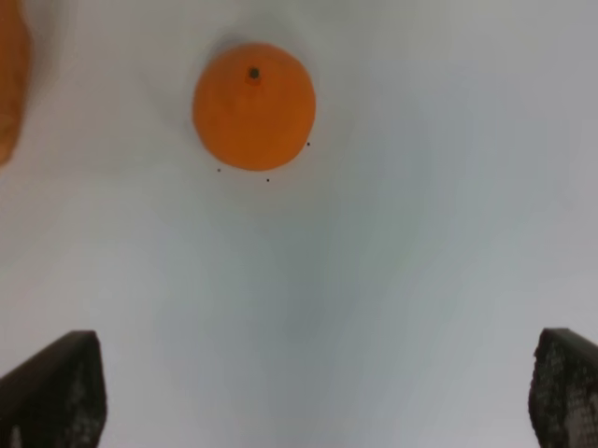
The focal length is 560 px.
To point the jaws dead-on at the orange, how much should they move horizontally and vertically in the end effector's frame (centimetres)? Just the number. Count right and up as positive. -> (-3, +1)
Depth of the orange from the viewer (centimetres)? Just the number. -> 33
